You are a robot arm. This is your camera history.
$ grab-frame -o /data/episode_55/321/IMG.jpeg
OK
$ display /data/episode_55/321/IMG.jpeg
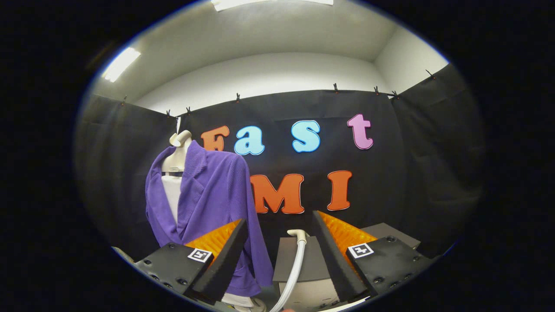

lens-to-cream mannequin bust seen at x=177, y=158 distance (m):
0.347
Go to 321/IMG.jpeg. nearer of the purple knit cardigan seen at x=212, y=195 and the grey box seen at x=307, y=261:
purple knit cardigan
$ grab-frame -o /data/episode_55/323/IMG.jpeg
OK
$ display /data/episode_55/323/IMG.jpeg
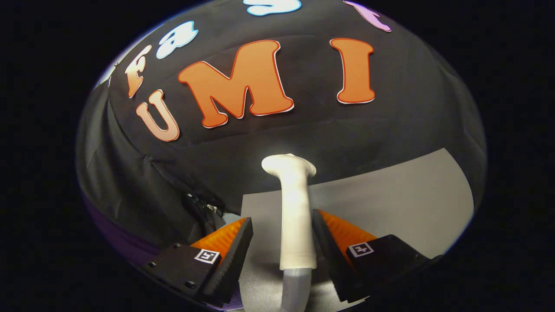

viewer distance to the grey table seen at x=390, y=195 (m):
0.175
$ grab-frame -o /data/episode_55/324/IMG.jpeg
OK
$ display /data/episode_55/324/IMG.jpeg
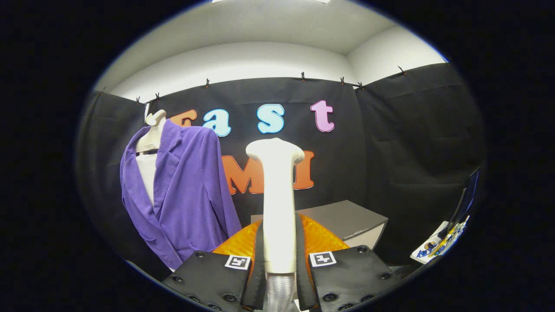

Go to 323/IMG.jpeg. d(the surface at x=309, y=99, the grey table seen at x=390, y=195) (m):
0.405
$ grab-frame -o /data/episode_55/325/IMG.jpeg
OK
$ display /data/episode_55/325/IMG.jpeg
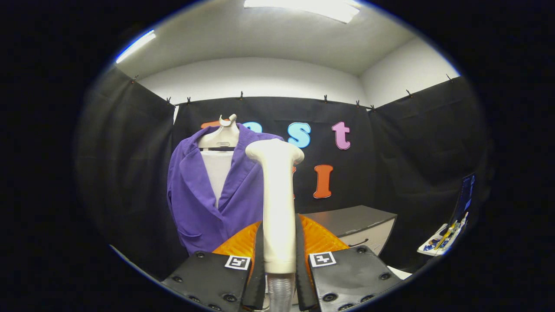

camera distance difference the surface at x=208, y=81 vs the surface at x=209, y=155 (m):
1.131
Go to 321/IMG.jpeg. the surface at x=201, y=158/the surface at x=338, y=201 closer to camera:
surface at x=201, y=158
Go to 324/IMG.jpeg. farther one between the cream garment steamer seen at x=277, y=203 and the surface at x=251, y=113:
surface at x=251, y=113
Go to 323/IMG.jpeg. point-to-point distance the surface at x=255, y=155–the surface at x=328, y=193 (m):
0.480
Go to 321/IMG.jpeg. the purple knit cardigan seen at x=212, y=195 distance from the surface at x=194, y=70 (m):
2.965
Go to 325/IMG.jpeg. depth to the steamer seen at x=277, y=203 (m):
0.120
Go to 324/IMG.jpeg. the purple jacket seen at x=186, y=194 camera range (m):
0.283
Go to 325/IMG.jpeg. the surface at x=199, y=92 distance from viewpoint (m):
1.521
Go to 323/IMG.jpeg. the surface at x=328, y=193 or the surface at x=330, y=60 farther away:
surface at x=330, y=60
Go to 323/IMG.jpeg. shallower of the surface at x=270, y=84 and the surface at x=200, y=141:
surface at x=270, y=84
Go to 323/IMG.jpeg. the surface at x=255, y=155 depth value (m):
0.643
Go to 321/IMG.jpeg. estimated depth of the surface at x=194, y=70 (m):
1.751
